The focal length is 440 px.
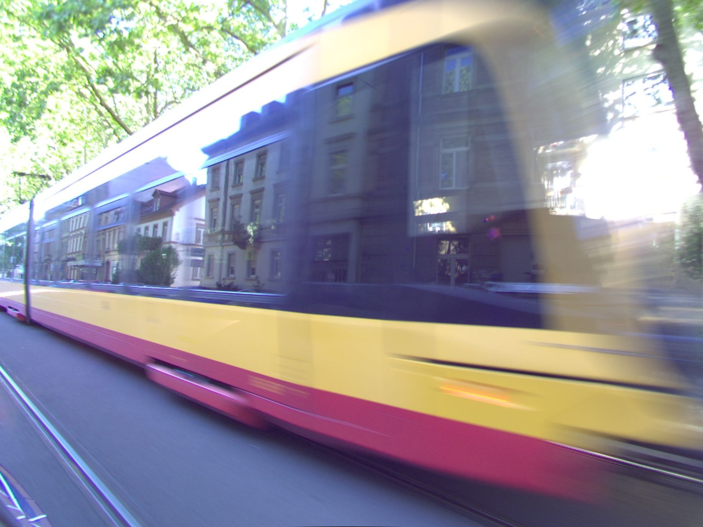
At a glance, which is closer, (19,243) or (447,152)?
(447,152)

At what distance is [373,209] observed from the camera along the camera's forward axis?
2572 millimetres

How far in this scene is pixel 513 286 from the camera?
2.09 m

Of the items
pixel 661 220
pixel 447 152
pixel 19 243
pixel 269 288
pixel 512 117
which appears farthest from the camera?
pixel 19 243

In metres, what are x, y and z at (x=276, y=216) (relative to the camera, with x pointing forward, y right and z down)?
(7.74, -1.33, -0.81)

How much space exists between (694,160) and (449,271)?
1087 mm

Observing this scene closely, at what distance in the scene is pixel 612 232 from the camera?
6.10 ft

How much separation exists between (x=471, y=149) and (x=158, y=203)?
366 cm

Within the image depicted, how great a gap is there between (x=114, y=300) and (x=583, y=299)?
5.69 metres

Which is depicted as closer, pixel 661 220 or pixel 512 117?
pixel 661 220

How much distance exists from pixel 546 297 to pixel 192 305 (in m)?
3.28

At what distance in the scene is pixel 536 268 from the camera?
202cm

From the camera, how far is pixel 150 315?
194 inches

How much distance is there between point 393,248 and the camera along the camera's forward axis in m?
2.50

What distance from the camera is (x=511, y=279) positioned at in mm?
2079

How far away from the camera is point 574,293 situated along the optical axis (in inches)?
75.5

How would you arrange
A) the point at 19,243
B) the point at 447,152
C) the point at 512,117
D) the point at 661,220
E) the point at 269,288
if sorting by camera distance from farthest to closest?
the point at 19,243 → the point at 269,288 → the point at 447,152 → the point at 512,117 → the point at 661,220

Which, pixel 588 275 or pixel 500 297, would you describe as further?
pixel 500 297

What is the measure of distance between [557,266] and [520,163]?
1.71 feet

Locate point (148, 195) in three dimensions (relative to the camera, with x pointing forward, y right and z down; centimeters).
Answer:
(516, -239, -79)

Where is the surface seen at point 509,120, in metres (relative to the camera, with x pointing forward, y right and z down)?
(2.05, 0.74, -0.65)

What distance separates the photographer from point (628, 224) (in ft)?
5.84

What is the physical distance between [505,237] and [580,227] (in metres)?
0.32
